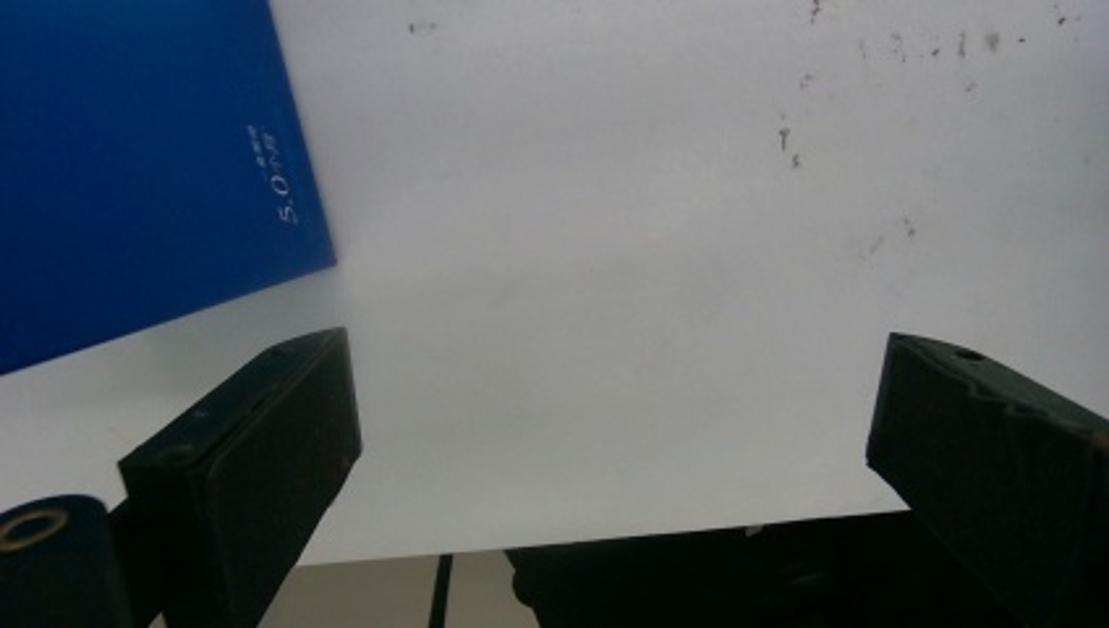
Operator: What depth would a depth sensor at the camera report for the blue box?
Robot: Roughly 14.3 cm.
